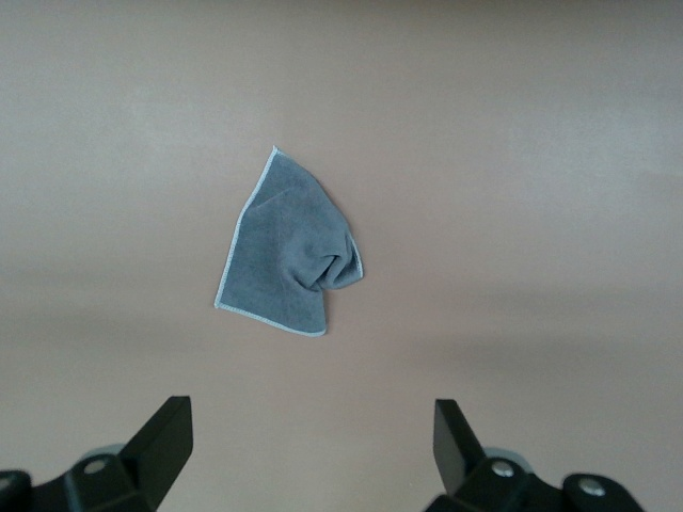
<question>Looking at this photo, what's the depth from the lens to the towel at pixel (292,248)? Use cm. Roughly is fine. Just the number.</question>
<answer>51</answer>
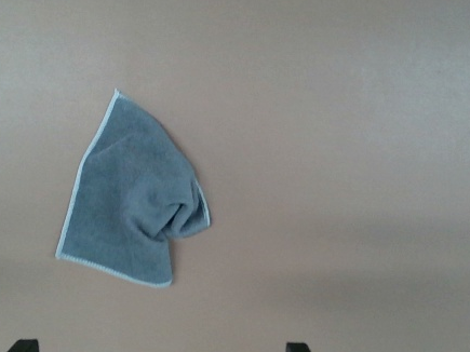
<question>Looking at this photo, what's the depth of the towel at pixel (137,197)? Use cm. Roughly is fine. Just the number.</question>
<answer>49</answer>
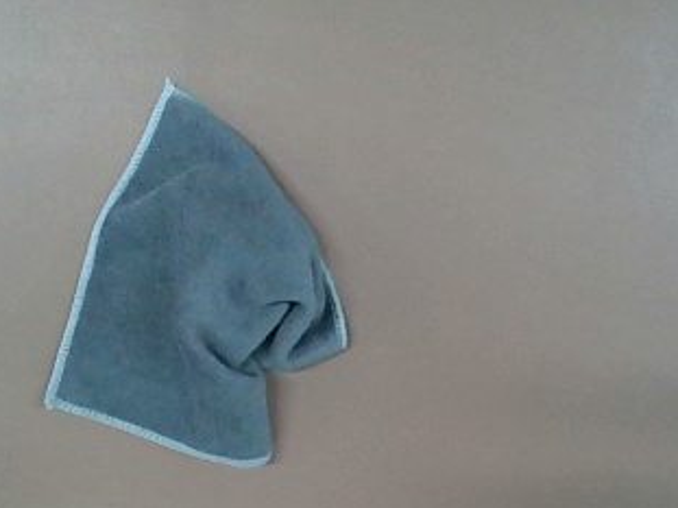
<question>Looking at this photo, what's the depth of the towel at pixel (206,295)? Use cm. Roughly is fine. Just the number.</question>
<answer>52</answer>
